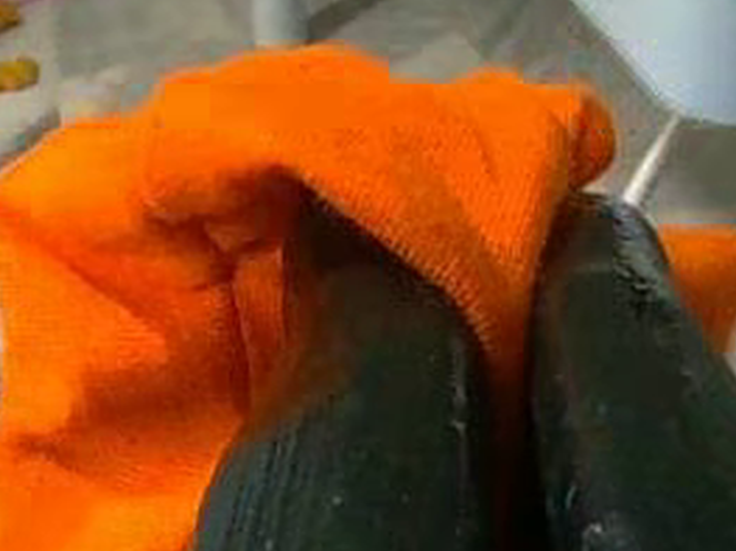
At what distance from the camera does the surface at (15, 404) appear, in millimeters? I'd say 103 millimeters.
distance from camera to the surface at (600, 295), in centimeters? 7.1 centimeters from the camera.
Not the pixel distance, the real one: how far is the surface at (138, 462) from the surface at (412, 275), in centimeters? It's about 4.1 centimeters.
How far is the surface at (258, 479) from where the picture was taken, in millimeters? Roughly 64 millimeters.
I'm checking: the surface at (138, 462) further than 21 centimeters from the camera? No
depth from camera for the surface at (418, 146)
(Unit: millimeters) Somewhere near 81 millimeters.
